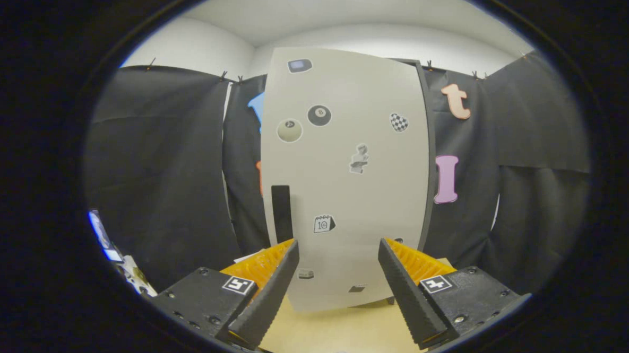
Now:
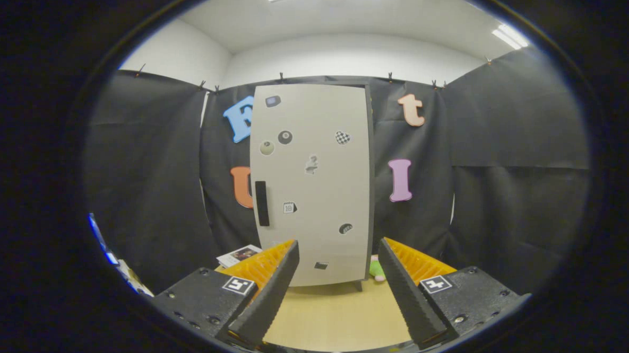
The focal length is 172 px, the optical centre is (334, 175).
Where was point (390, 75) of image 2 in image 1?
[429, 63]
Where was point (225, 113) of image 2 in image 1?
[250, 103]
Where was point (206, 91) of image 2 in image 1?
[229, 82]
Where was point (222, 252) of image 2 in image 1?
[243, 252]
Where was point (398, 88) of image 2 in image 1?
[439, 78]
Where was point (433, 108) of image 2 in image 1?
[478, 101]
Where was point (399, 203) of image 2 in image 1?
[443, 205]
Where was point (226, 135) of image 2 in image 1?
[252, 126]
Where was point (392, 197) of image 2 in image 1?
[436, 198]
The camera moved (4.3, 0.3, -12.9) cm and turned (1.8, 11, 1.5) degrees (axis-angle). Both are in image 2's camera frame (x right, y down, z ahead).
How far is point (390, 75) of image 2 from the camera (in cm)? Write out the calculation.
Same point in image 1: (429, 63)
Lens distortion: too large to triangulate
Estimated depth ≈ 98.7 cm
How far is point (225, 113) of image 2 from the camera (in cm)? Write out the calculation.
Same point in image 1: (250, 103)
Lens distortion: too large to triangulate
Estimated depth ≈ 94.1 cm
